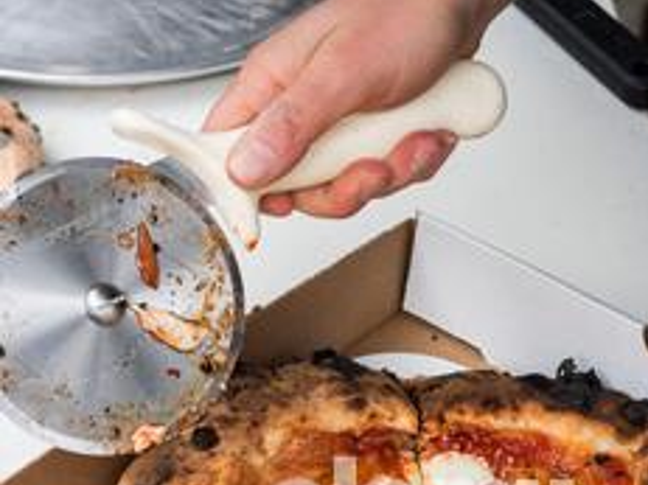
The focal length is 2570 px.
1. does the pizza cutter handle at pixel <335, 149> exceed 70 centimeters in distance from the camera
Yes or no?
yes
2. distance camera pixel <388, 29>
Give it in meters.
That's 1.01 meters.
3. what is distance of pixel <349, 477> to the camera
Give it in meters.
The depth is 1.08 meters.
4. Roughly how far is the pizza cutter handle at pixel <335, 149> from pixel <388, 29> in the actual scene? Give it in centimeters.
Best guess: 6 centimeters.
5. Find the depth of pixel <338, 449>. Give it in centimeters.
Around 108 centimeters.
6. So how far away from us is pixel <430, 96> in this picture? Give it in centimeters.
101 centimeters.
